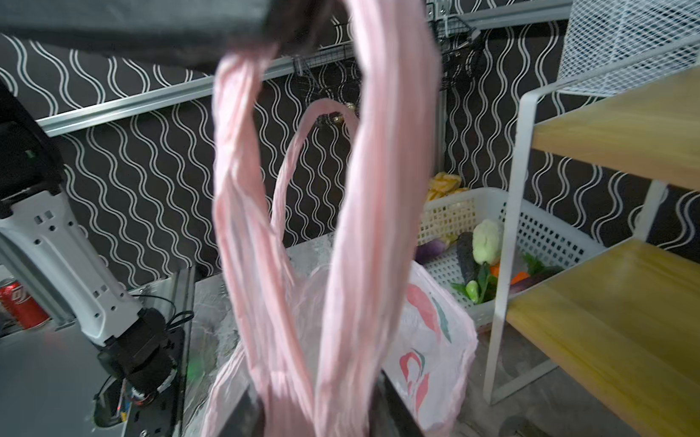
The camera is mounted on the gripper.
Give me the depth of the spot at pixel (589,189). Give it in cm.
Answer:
55.6
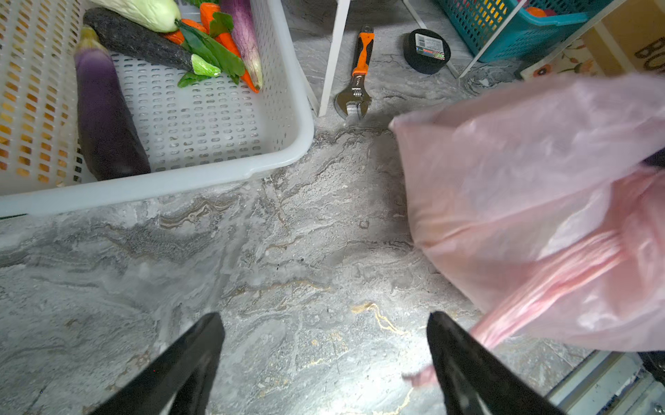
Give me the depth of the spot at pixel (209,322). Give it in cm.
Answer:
8.7
